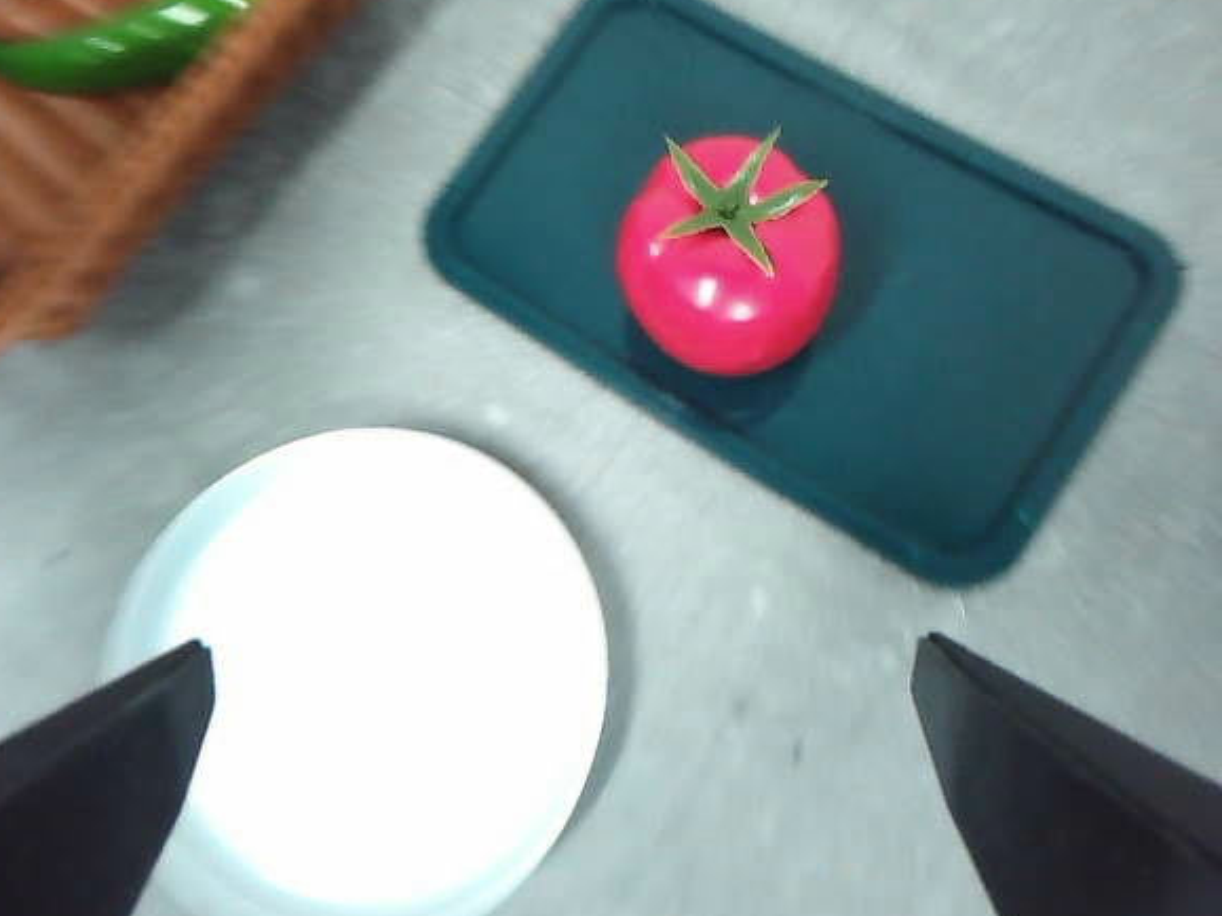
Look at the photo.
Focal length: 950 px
the tray at column 1012, row 376 major axis length: 27 cm
breadth of the tray at column 1012, row 376: 16 cm
farther from viewpoint the tomato at column 731, row 256 vs the green pepper at column 112, row 39: The green pepper
camera depth of the tray at column 1012, row 376: 36 cm
